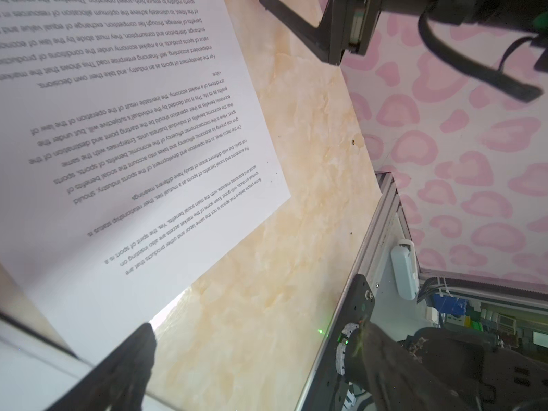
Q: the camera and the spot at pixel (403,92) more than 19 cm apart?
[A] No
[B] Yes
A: [B] Yes
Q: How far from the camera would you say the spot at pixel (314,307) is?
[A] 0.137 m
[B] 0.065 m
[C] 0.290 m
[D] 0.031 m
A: [C] 0.290 m
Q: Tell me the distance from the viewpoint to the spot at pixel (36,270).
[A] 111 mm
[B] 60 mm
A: [A] 111 mm
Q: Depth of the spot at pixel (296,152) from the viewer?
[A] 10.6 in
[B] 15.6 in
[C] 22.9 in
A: [A] 10.6 in
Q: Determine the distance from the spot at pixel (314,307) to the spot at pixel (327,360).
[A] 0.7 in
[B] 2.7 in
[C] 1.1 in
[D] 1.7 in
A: [B] 2.7 in
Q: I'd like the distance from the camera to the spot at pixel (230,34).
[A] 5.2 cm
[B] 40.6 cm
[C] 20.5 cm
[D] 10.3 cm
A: [C] 20.5 cm
